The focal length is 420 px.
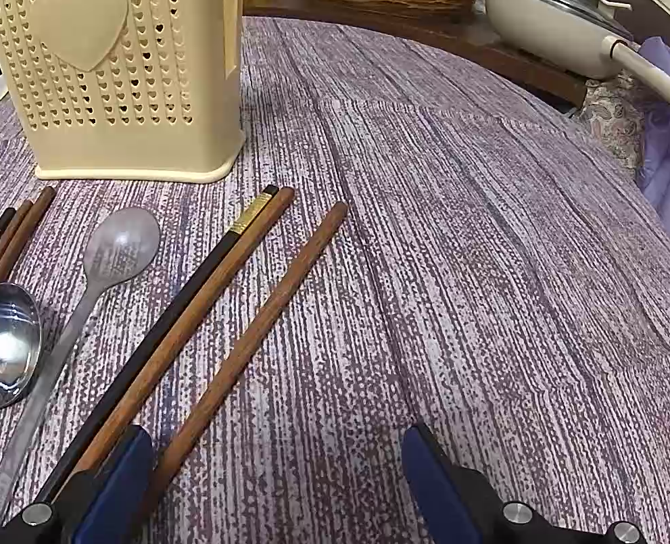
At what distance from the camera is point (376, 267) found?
180 millimetres

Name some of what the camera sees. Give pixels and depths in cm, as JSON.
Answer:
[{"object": "lone brown chopstick", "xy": [257, 325], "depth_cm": 14.8}, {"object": "worktop", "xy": [480, 263], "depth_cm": 19.1}]

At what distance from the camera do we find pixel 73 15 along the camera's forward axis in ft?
0.453

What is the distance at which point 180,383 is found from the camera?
0.130 m

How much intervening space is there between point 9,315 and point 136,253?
0.058m

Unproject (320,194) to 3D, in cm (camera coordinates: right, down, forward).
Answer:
(-0.7, -4.0, 21.4)

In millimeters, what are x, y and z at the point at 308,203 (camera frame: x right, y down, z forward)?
(-13, -35, 207)

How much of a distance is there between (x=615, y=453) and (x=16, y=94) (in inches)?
13.28

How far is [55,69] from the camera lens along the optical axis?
0.524 feet

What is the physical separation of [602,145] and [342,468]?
40.8 cm

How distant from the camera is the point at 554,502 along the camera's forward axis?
11.3 centimetres

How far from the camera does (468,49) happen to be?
58.1 cm

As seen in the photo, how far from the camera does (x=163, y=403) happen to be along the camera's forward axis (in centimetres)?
12.3

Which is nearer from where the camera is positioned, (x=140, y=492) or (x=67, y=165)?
(x=140, y=492)

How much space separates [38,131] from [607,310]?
0.328 m

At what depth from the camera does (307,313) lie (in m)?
0.158

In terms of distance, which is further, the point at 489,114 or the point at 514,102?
the point at 514,102

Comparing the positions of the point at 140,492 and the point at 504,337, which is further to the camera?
the point at 504,337
